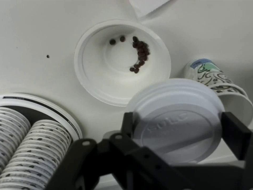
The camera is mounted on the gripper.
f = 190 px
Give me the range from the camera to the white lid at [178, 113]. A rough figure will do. 147 mm.
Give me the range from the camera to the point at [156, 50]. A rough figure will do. 319 mm.
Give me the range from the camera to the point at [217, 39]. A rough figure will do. 320 mm.
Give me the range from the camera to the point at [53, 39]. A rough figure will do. 349 mm.
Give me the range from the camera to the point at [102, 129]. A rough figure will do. 481 mm.
